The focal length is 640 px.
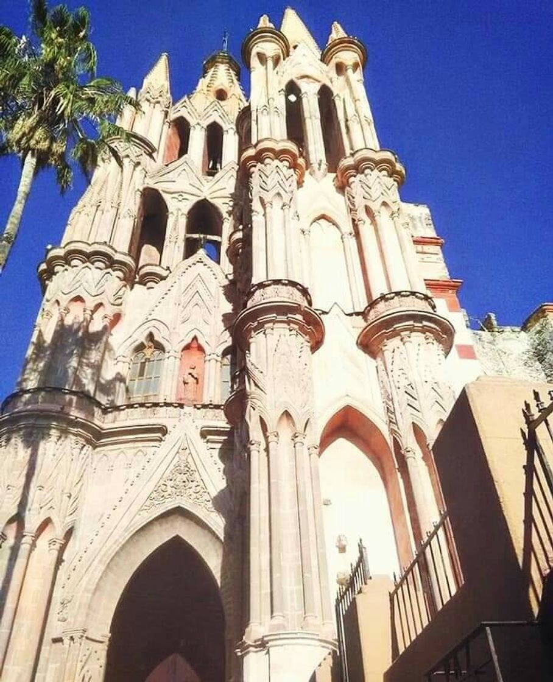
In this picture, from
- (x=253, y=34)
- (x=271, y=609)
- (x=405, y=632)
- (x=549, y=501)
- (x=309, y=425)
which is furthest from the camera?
(x=253, y=34)

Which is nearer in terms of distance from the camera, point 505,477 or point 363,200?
point 505,477

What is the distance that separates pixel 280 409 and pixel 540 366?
12.5 m

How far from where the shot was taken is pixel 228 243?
23.0 m

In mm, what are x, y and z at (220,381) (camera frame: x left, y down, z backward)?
(1625, 1181, -18656)

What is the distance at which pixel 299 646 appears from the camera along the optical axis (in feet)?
33.5

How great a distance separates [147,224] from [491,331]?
1402 centimetres

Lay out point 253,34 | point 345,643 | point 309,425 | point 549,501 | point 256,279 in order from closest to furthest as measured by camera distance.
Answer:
point 549,501, point 345,643, point 309,425, point 256,279, point 253,34

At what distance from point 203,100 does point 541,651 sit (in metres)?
33.7

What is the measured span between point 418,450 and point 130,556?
6.86 meters

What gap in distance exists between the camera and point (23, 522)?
13.4m

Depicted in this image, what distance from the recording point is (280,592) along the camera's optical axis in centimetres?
1083

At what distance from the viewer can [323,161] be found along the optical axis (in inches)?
899

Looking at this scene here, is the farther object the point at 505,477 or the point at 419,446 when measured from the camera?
the point at 419,446

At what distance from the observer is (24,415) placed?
48.9 feet

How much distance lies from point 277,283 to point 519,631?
1247 centimetres

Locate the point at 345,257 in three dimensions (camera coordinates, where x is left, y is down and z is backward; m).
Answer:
(-2.11, -2.56, -19.72)

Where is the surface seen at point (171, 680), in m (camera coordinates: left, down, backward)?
(3.67, 11.86, -22.34)

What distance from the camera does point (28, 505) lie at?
1357cm

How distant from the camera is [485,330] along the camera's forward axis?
2367 cm

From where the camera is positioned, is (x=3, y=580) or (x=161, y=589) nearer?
(x=3, y=580)

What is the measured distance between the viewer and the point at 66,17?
1516 centimetres

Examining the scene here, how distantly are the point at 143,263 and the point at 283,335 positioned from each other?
988 centimetres
